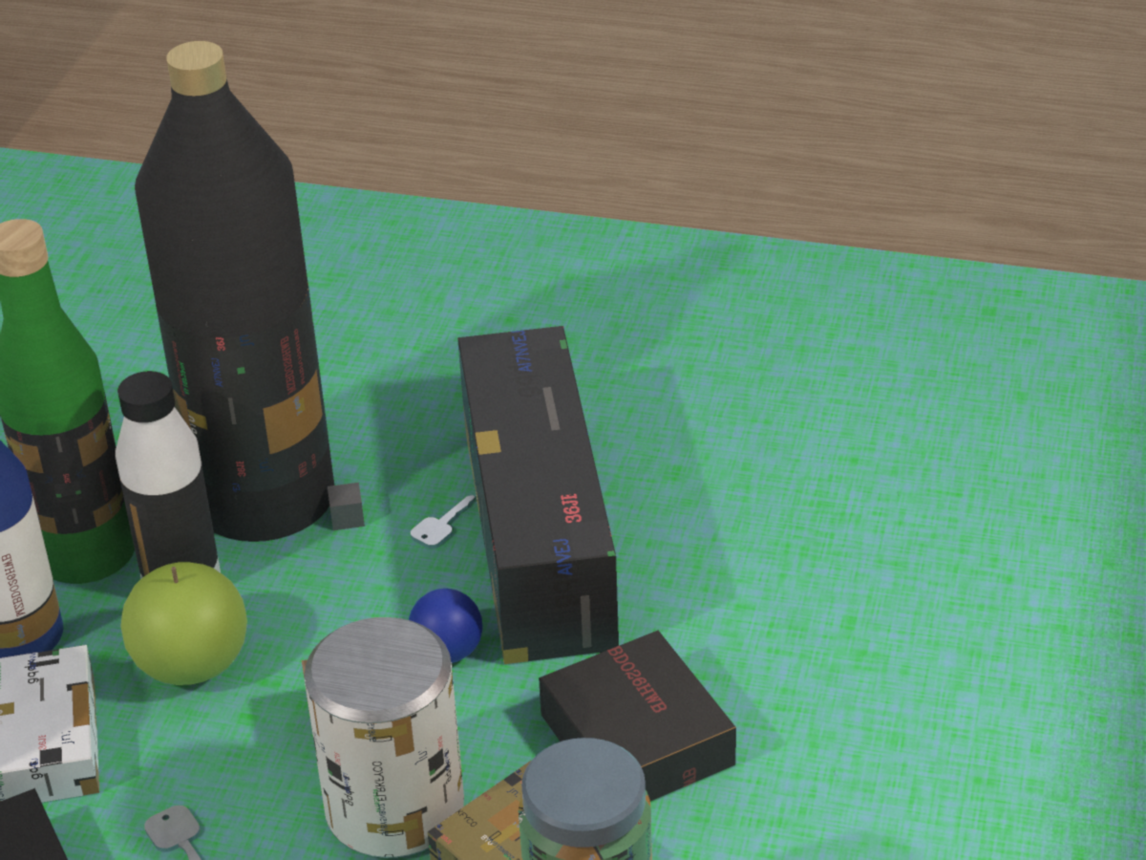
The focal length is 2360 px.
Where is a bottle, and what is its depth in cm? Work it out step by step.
Position in the image: (161, 478)
Edges: (121, 483), (202, 467)
Span in pixels = sqrt((202 - 121)^2 + (483 - 467)^2) = 83 px
True span ≈ 4.6 cm
Depth = focal length * true span / span in pixels = 2360 * 4.6 / 83 = 130.8 cm
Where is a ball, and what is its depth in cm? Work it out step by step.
Position in the image: (450, 620)
Edges: (425, 594), (476, 646)
Span in pixels = sqrt((476 - 425)^2 + (646 - 594)^2) = 73 px
True span ≈ 4.1 cm
Depth = focal length * true span / span in pixels = 2360 * 4.1 / 73 = 132.5 cm
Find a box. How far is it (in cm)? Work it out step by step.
Position in the image: (538, 496)
Edges: (477, 503), (599, 483)
Span in pixels = sqrt((599 - 477)^2 + (503 - 483)^2) = 124 px
True span ≈ 7.1 cm
Depth = focal length * true span / span in pixels = 2360 * 7.1 / 124 = 135.1 cm
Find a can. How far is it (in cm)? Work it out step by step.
Position in the image: (385, 734)
Edges: (315, 748), (456, 726)
Span in pixels = sqrt((456 - 315)^2 + (748 - 726)^2) = 143 px
True span ≈ 7.2 cm
Depth = focal length * true span / span in pixels = 2360 * 7.2 / 143 = 118.8 cm
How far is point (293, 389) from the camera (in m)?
1.369
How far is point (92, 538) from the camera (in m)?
1.383
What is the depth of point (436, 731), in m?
1.187
